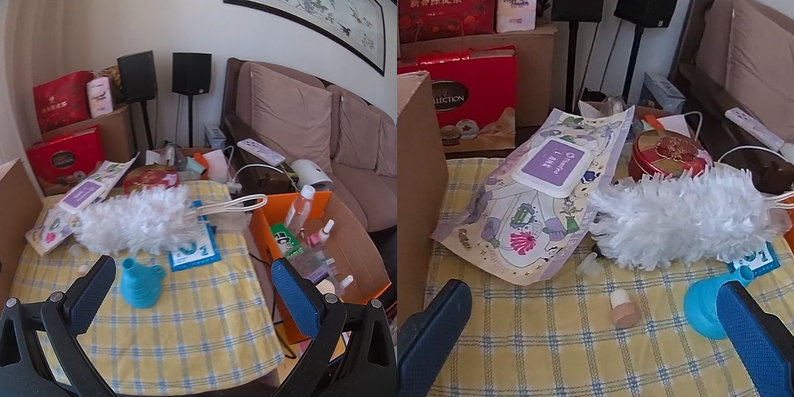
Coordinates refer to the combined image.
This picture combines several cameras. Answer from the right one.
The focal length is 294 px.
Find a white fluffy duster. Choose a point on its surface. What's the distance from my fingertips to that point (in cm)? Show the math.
Where the fingertips would meet: at (592, 274), depth ≈ 13.1 cm
White fluffy duster: at (681, 215), depth ≈ 26.6 cm
Ahead = object depth − fingertip depth = 26.6 − 13.1 = 13.5 cm
Right of the fingertips ≈ 8.3 cm
Down from the fingertips ≈ -1.9 cm
Distance = √(ahead² + right² + down²) = √(13.5² + 8.3² + (-1.9)²) = 16.0 cm
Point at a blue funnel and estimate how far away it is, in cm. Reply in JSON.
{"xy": [705, 310], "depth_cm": 24.6}
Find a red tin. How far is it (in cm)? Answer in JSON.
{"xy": [662, 153], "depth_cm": 36.5}
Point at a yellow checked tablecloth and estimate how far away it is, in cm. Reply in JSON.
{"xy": [576, 391], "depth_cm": 19.9}
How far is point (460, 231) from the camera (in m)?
0.273
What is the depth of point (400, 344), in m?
0.061
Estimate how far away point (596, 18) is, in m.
0.701
